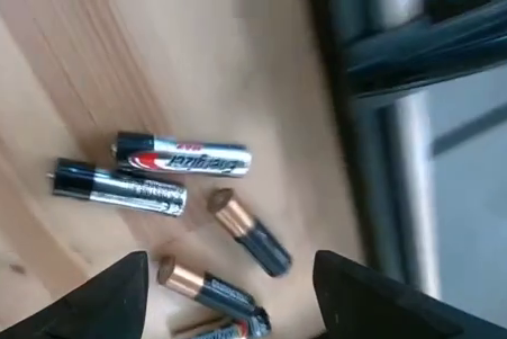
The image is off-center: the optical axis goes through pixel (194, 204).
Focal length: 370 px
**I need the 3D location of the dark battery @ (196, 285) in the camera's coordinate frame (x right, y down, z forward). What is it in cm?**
-0.2, 3.6, 15.8

